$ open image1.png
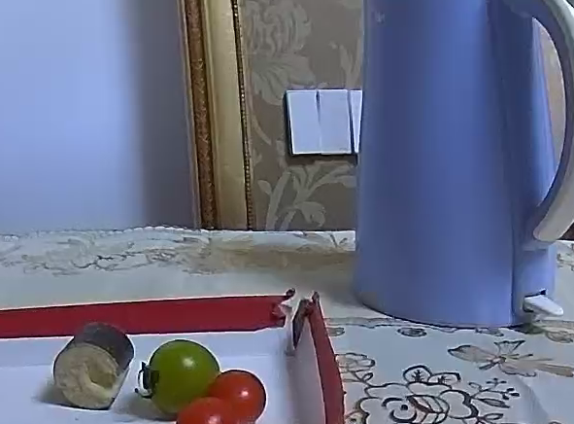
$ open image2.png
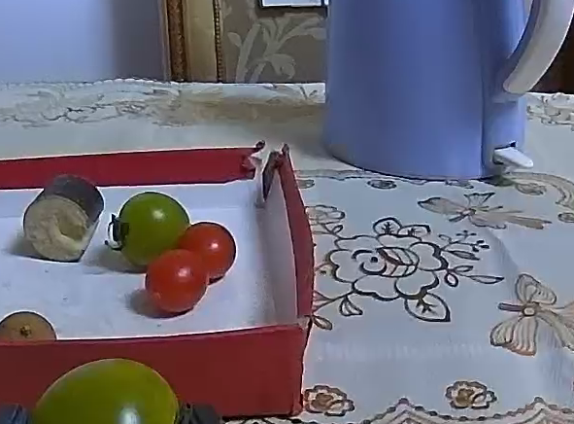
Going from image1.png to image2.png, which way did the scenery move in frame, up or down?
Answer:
up
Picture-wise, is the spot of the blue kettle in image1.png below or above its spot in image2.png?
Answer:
below
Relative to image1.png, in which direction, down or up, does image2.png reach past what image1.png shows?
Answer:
down
